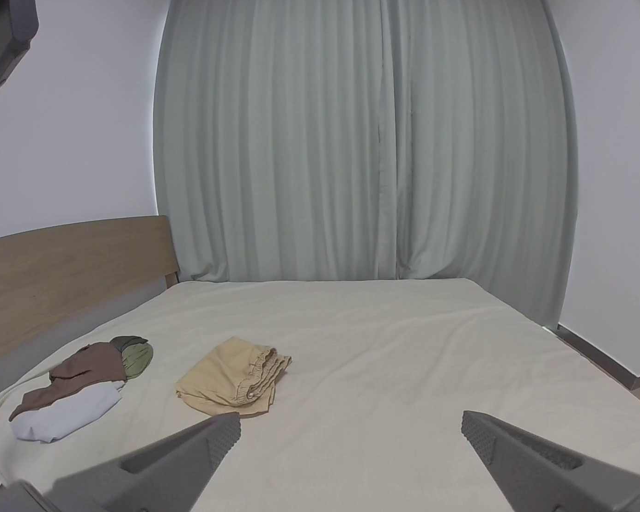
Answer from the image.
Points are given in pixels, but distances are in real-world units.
### Between the point at [475, 124] and the point at [230, 369], what's the distance? Roughly is fine.
About 1691 mm.

### Tell me the distance from the viewpoint to the point at [379, 161]. Roughly is fine.
About 1337 mm.

### Depth of the point at [475, 124] from the viewer? Roughly is fine.
About 1184 mm.

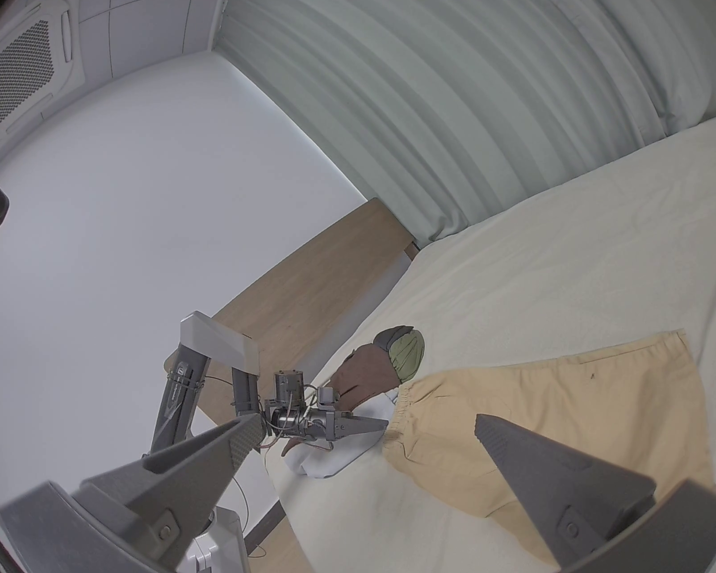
### Between the point at [228, 113] and the point at [384, 416], what's the distance? Roughly is fine.
About 1854 mm.

### Tell me the distance from the viewpoint to the point at [384, 416]. Roughly is fine.
About 457 mm.

### Depth of the point at [379, 152] from the viewer? Roughly is fine.
About 1273 mm.

